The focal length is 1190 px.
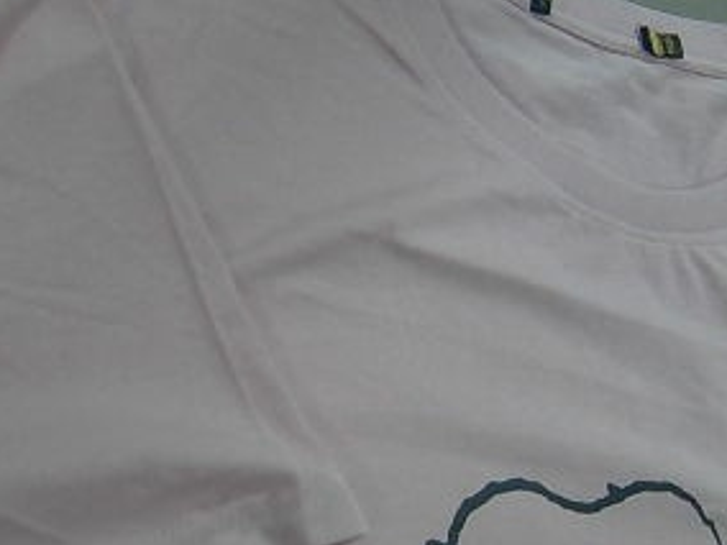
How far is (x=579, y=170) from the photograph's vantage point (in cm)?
41.7

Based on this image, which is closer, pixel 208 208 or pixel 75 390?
pixel 75 390

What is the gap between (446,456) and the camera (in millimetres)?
356

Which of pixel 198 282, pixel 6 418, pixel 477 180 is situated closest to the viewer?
pixel 6 418

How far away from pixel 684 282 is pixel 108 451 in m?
0.215

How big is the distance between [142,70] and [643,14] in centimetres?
20.1

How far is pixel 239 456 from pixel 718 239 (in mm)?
204

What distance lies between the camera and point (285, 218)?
35.5 cm

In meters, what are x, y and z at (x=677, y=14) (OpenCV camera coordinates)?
(0.116, -0.097, 0.465)

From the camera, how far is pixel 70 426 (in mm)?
303

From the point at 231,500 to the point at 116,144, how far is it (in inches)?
4.16

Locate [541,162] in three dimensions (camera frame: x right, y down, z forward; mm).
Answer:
(59, -37, 409)

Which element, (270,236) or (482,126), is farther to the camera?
(482,126)

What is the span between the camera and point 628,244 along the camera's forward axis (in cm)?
41.6

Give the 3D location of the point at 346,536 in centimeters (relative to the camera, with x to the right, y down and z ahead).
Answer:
(-0.5, 7.2, 32.8)

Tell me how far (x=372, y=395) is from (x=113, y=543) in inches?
3.55

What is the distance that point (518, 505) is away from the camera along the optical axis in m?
0.363

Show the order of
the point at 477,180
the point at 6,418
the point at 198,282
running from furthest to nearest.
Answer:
the point at 477,180 → the point at 198,282 → the point at 6,418

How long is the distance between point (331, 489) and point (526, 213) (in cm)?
12.2

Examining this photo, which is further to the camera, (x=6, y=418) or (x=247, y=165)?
(x=247, y=165)

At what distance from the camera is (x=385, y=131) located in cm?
38.3

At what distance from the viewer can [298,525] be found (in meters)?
0.323

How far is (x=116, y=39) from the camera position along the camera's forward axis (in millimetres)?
348
